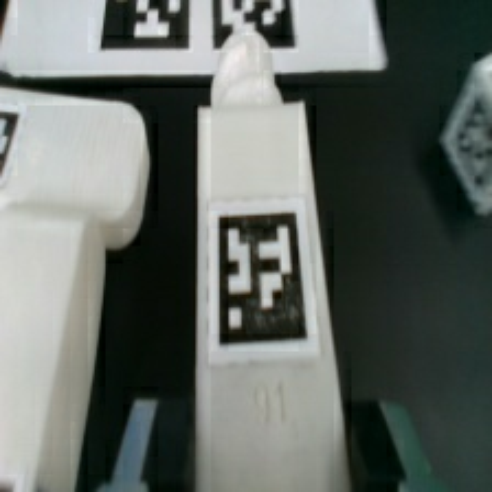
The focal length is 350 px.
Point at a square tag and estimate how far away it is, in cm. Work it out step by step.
Position in the image: (161, 25)
Opposite edges: (104, 24), (187, 24)
Size in the image = 187 - 104 = 83 px
Actual size ≈ 4.8 cm
Depth = focal length × actual size / size in the image = 350 × 4.8 / 83 = 20.2 cm
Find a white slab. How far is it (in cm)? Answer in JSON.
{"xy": [42, 38], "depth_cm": 19.5}
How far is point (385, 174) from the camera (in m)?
0.18
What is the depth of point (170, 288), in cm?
15.5
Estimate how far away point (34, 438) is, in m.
0.10
